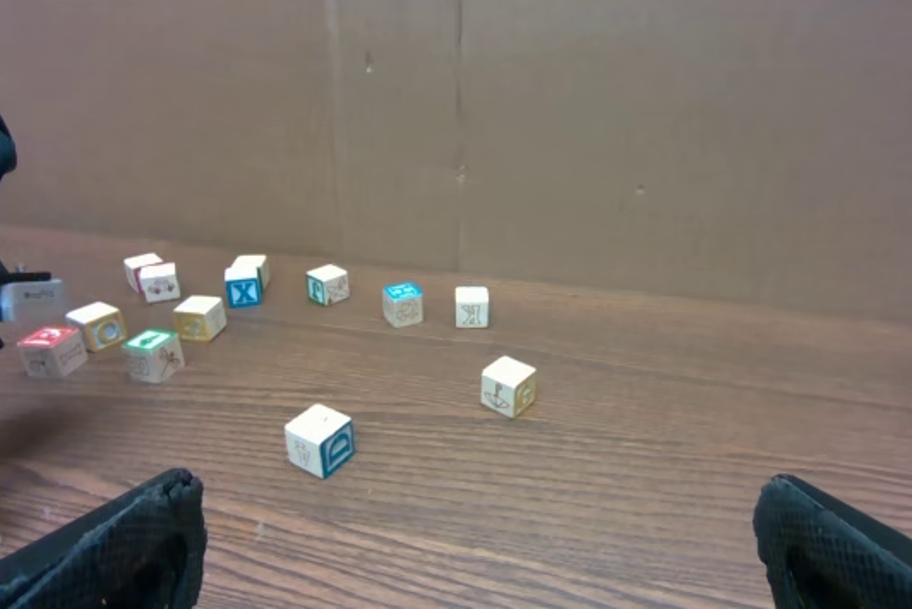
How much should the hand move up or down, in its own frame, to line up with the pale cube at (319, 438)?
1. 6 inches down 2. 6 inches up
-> 1.
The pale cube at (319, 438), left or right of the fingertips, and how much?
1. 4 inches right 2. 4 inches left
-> 2.
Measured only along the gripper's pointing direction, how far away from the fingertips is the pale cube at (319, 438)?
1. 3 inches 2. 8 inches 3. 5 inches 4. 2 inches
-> 2.
